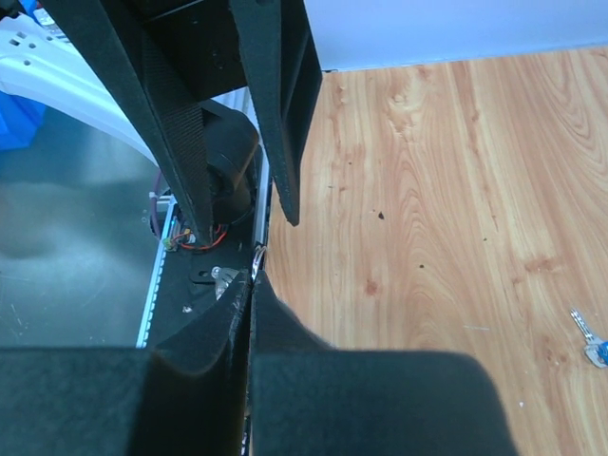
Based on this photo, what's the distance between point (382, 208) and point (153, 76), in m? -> 0.369 meters
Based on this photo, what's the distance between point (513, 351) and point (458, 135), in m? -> 0.267 meters
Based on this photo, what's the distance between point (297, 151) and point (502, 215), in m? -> 0.371 meters
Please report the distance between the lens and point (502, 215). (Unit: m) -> 0.463 meters
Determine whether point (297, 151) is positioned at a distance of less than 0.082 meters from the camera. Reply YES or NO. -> NO
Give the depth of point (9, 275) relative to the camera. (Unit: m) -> 0.486 meters
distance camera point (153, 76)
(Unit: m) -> 0.145 meters
